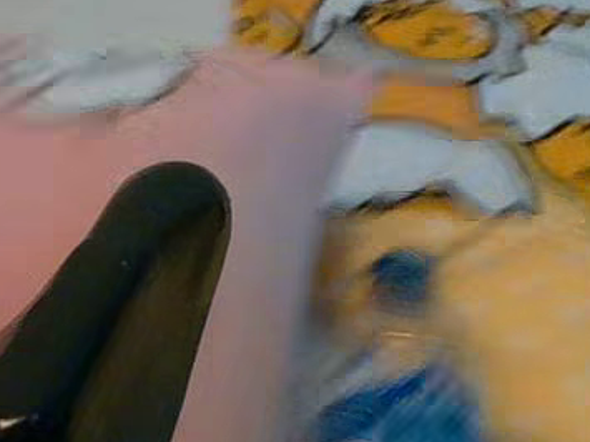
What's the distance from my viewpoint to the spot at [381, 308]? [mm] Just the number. 294
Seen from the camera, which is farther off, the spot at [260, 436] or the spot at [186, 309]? spot at [260, 436]
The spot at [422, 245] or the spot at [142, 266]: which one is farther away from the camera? spot at [422, 245]
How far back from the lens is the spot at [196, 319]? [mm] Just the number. 96
